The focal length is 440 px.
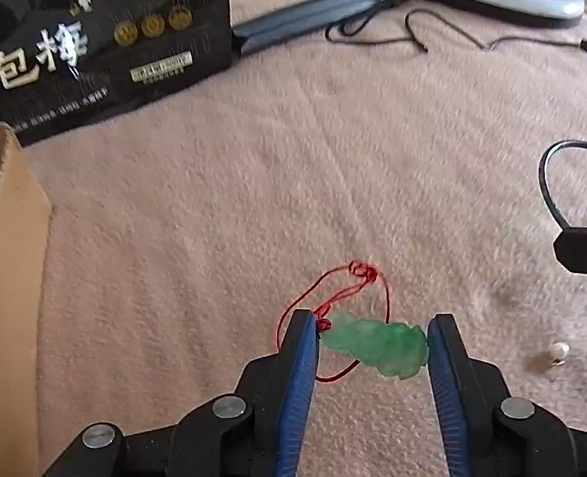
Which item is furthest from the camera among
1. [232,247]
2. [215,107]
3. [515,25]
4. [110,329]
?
[515,25]

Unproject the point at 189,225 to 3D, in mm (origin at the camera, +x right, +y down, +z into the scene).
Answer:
(-56, -6, 229)

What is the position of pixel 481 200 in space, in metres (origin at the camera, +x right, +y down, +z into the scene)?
(0.108, -0.022, 0.235)

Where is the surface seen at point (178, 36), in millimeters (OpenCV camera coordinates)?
(-86, -139, 277)

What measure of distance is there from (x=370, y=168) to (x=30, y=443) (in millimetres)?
232

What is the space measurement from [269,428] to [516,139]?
0.269 m

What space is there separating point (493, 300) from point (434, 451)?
8.2 centimetres

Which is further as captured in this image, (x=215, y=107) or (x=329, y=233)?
(x=215, y=107)

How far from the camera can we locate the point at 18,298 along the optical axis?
0.173 metres

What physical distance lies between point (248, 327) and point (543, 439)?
0.148 meters

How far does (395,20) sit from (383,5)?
20 millimetres

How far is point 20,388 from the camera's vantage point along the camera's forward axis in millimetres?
154

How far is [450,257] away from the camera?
21.3 cm

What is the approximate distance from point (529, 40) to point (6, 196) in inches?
17.67

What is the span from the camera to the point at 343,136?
0.881 ft

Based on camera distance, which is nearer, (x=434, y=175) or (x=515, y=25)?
(x=434, y=175)

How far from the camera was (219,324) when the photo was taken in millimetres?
196

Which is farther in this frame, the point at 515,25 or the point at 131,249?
the point at 515,25

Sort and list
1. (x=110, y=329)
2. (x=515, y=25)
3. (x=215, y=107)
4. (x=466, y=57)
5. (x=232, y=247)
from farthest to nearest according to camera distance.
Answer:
(x=515, y=25) → (x=466, y=57) → (x=215, y=107) → (x=232, y=247) → (x=110, y=329)

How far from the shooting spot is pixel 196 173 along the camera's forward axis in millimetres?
251

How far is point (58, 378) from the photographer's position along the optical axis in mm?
179

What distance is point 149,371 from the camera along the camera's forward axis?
0.183 m

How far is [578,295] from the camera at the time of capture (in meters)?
0.195
